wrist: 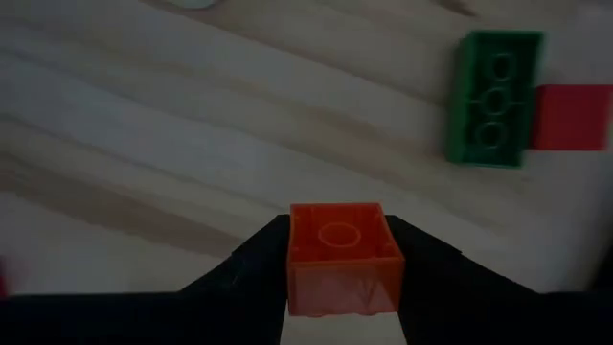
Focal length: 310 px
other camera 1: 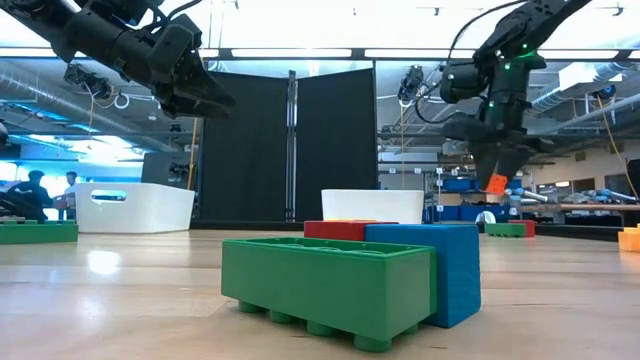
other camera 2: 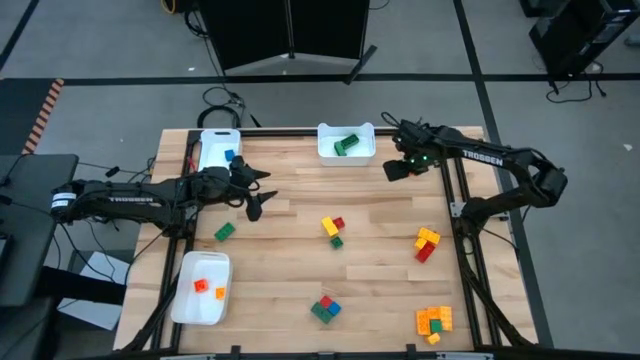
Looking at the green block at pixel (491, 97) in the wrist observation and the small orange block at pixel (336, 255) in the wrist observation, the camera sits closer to the small orange block.
